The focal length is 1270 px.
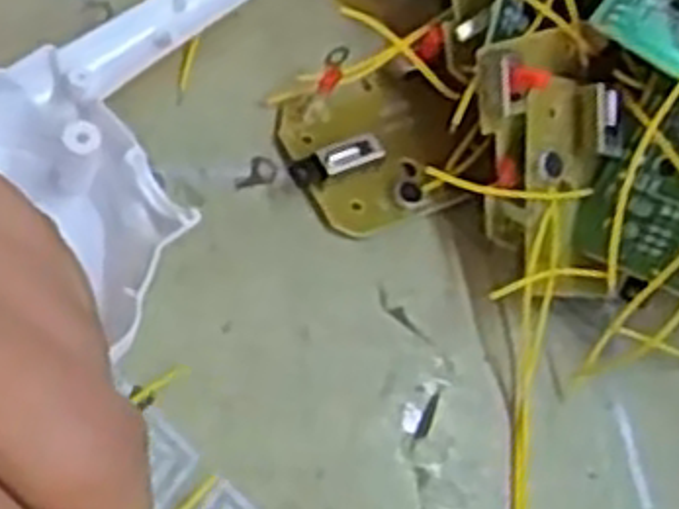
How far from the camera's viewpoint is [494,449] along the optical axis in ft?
0.797

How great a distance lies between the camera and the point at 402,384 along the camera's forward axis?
245 millimetres

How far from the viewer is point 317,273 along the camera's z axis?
252mm

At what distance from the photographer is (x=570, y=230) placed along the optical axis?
10.00 inches

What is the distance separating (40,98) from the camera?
237 millimetres

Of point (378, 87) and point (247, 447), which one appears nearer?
point (247, 447)

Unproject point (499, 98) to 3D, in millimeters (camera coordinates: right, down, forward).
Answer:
(30, -30, 246)

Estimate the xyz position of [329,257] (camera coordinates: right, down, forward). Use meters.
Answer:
(-0.002, 0.001, 0.254)

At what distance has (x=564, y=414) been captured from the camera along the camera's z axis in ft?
0.822

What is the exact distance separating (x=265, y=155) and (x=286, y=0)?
1.68 inches

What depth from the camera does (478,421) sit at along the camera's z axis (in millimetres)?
245

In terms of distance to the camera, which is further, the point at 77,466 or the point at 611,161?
the point at 611,161

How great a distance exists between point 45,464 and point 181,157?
0.109 m

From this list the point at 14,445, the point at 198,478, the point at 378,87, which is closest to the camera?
the point at 14,445

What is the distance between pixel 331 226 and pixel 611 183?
0.055 m

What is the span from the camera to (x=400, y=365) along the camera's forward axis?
24.7 cm

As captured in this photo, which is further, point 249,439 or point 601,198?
point 601,198

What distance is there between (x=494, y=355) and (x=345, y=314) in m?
0.030

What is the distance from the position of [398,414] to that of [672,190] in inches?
2.66

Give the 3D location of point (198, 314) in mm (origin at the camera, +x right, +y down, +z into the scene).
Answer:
(-27, 11, 240)

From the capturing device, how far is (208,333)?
0.239 meters

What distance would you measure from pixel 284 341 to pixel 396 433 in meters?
0.027

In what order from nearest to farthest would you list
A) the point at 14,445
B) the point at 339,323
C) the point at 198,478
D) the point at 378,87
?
the point at 14,445, the point at 198,478, the point at 339,323, the point at 378,87
